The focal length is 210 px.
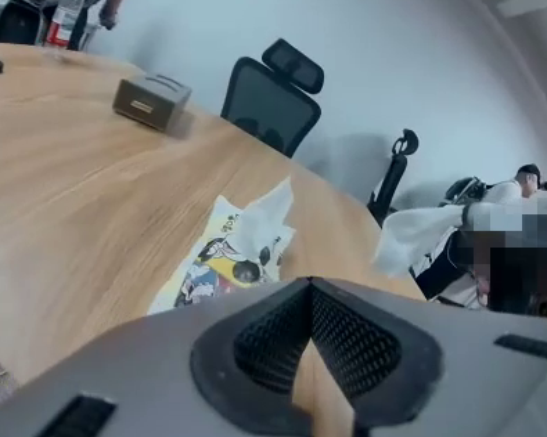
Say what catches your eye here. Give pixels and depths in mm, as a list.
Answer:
- pack (425, 233): 141 mm

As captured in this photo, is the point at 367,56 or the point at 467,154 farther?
the point at 467,154

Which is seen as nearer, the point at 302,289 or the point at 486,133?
the point at 302,289

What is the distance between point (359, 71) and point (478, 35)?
3.899 ft

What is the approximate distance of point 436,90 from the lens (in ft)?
3.637

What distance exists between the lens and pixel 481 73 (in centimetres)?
94.3

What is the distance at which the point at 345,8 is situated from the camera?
922 mm

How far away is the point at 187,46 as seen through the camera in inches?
45.14

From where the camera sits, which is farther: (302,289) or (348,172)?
(348,172)

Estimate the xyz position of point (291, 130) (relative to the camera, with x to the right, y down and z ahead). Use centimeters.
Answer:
(8.9, -46.6, 104.0)

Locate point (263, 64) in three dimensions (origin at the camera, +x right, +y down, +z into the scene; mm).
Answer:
(-68, -734, 837)

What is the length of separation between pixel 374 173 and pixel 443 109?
0.796m

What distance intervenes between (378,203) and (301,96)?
827mm

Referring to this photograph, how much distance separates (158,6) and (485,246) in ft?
6.791

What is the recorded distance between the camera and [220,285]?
0.176m

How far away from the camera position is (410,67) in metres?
1.061

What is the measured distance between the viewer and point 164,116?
36.0cm

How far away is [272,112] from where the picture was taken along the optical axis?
0.962 m
